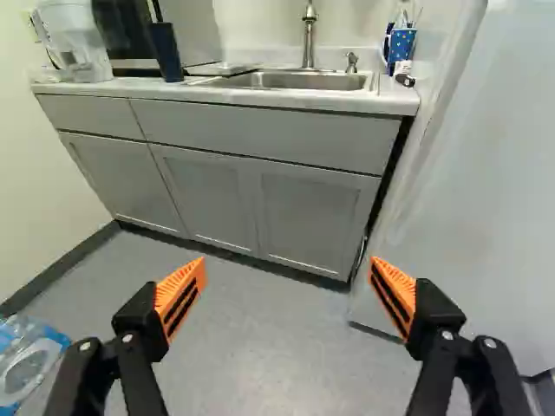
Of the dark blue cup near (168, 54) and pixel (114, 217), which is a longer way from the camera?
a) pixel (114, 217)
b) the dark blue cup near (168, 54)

a)

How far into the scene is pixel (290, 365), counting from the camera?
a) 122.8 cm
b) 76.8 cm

b)

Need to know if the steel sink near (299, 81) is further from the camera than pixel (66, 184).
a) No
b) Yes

a)

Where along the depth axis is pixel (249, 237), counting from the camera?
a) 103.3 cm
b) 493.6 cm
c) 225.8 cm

a)

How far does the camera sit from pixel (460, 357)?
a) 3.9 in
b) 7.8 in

a)

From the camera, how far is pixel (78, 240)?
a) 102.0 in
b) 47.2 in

b)

